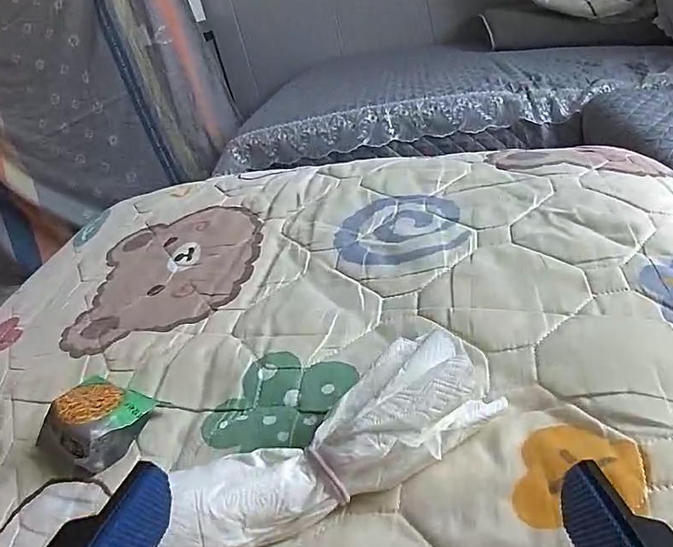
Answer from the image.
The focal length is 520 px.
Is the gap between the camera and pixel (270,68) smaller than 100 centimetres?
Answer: Nope.
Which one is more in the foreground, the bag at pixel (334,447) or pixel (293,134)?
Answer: The bag at pixel (334,447) is closer to the camera.
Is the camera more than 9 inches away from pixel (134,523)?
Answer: Nope.
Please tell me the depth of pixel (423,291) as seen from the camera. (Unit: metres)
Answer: That's 0.337 metres.
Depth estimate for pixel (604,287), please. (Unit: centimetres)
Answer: About 28.5 centimetres.
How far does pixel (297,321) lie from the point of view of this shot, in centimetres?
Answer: 34.8 centimetres.
